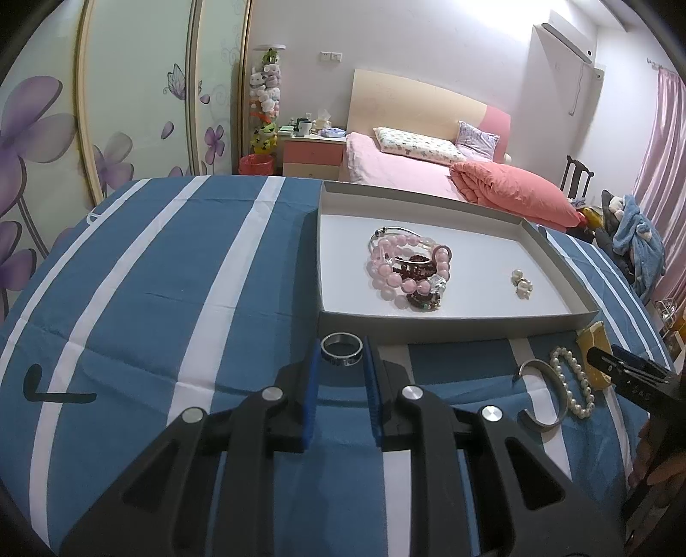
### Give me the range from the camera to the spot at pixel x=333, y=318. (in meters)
The camera is 0.159 m from the spot at pixel x=333, y=318.

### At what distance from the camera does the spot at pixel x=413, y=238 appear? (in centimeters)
27.2 cm or so.

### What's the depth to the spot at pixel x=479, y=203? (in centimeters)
Roughly 115.3 cm.

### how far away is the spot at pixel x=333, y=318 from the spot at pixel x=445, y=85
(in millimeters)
The distance is about 2371 mm.

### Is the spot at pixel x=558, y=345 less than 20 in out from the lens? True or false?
true

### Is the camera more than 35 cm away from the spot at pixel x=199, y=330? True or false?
false

